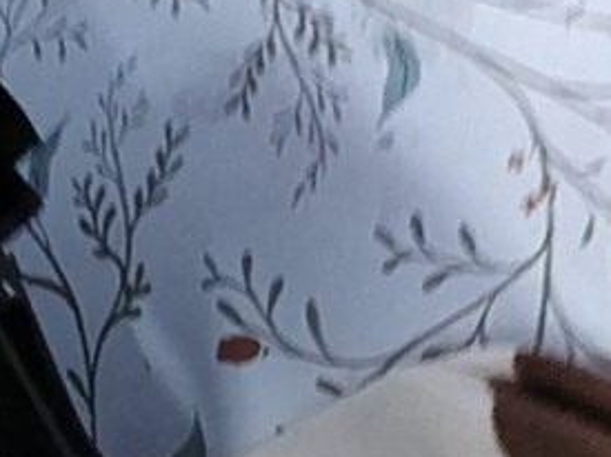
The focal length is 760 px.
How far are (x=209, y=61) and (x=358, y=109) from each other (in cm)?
4.9

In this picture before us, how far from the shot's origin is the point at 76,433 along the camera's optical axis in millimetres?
118

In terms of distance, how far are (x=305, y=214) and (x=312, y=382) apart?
3.9 centimetres

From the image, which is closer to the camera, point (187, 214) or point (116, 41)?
point (187, 214)

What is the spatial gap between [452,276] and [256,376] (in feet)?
0.151

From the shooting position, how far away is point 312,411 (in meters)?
0.151

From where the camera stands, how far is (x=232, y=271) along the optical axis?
17.2cm

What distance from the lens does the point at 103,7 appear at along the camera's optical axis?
232 mm

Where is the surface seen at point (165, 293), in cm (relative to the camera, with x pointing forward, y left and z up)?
(17.6, 3.3, -1.5)

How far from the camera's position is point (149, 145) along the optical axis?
0.650ft

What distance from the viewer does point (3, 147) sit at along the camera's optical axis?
0.140m

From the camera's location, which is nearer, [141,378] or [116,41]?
[141,378]

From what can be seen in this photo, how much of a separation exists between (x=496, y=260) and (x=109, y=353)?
9.1cm

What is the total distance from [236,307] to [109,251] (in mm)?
41

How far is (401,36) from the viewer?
0.183 m

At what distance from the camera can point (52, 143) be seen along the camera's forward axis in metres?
0.214

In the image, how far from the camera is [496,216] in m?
0.155

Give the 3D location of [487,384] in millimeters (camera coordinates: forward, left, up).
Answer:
(130, -33, -27)

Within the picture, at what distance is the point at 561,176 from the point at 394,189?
0.120 feet

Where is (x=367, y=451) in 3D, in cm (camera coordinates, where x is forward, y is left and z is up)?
(12.9, -1.2, -3.9)
